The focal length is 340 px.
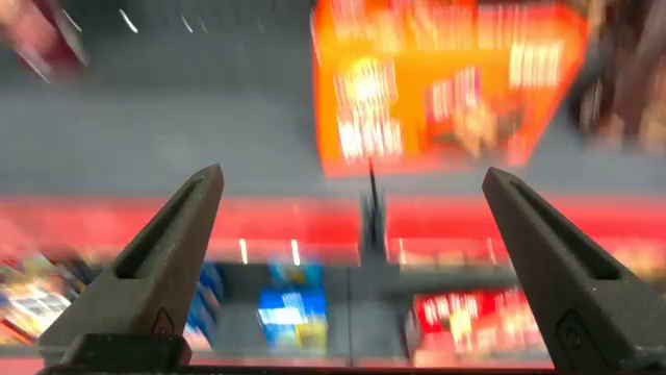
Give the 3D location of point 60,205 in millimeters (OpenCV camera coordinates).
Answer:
(-204, 14, 253)

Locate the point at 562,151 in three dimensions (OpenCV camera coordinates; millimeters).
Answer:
(195, -30, 285)

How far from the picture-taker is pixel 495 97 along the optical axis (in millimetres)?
240

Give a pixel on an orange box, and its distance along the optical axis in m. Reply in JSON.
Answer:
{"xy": [437, 83], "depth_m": 0.231}

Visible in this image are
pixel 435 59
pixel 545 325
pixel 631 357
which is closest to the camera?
pixel 631 357

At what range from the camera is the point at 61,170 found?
0.909ft

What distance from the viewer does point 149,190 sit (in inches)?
10.24

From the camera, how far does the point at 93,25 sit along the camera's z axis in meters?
0.44

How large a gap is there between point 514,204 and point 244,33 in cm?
41.3

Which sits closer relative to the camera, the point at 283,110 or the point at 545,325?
the point at 545,325

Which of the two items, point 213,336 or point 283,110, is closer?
point 283,110

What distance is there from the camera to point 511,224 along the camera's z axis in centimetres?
10.7

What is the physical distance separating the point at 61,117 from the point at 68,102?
0.080ft

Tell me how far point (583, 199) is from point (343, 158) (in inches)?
7.13

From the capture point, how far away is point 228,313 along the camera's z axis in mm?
606

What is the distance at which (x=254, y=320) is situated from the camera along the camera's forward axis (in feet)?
1.96

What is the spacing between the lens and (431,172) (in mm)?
270

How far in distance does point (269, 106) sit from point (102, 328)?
0.953 ft
